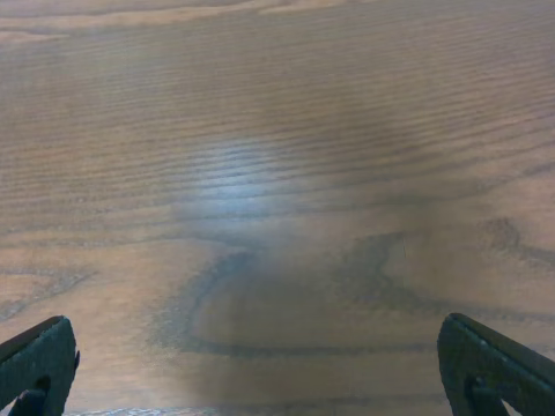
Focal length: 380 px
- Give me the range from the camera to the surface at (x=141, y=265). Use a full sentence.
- By my estimate, the surface at (x=141, y=265) is 18.5 centimetres from the camera.
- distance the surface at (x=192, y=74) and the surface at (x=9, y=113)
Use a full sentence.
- As the crow flies, the surface at (x=192, y=74) to the surface at (x=9, y=113) is 11.8 centimetres.
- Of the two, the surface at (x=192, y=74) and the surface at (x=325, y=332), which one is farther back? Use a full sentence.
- Of the surface at (x=192, y=74) and the surface at (x=325, y=332), the one sitting further away is the surface at (x=192, y=74).
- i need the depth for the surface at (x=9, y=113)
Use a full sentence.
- The range from the camera to the surface at (x=9, y=113) is 22.4 centimetres.
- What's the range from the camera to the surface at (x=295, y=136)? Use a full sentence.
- The image puts the surface at (x=295, y=136) at a depth of 22.1 centimetres.
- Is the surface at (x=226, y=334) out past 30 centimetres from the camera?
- Nope.
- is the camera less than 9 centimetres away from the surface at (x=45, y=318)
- Nope.
